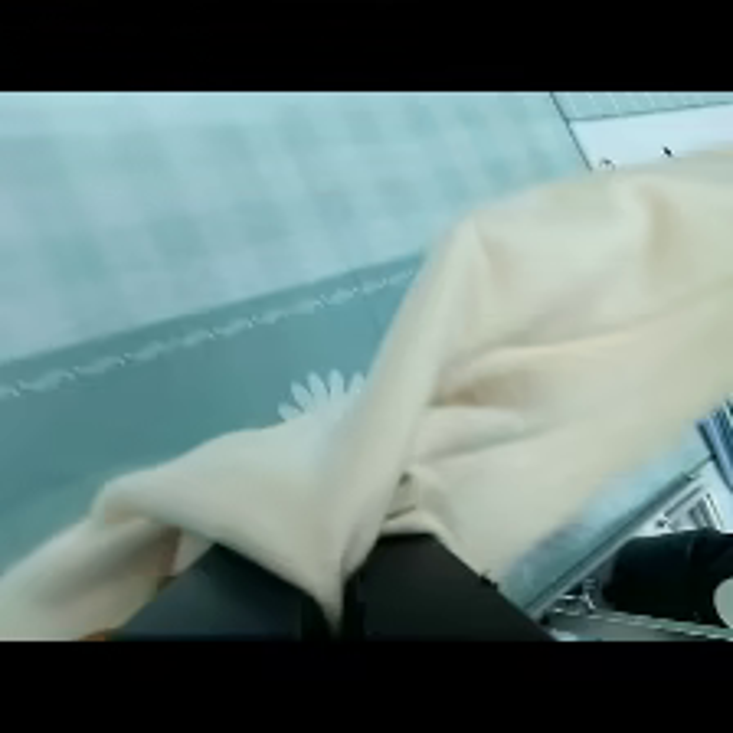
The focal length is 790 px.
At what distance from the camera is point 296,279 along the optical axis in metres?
0.61

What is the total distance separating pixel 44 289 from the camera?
49.6 cm

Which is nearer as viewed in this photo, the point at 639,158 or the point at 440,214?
the point at 440,214

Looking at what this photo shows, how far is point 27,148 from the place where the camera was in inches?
20.79

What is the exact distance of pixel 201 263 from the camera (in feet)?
1.87

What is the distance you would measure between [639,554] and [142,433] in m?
0.42

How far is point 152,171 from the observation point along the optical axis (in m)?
0.58

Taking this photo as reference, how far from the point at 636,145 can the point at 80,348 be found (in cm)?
77.1

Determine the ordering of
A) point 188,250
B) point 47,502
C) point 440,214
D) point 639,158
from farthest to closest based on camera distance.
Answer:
1. point 639,158
2. point 440,214
3. point 188,250
4. point 47,502

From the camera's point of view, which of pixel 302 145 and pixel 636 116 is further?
pixel 636 116

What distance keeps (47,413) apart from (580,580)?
1.435ft

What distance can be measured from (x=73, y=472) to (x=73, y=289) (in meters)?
0.12

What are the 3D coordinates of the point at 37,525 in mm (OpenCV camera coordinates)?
(-169, 81, 438)

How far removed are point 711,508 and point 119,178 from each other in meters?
0.64

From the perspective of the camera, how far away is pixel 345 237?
2.153 ft

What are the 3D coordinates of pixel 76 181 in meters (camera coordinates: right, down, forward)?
(-0.182, -0.136, 0.539)

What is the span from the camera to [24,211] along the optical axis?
0.51 m

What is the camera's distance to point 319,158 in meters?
0.67

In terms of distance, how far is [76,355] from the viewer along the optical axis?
0.49 meters

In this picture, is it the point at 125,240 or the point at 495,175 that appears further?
the point at 495,175

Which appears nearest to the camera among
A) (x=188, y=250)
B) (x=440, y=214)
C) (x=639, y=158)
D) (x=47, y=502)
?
(x=47, y=502)

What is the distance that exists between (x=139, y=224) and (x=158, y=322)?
3.01 inches

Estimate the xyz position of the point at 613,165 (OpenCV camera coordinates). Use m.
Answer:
(0.324, -0.255, 0.937)
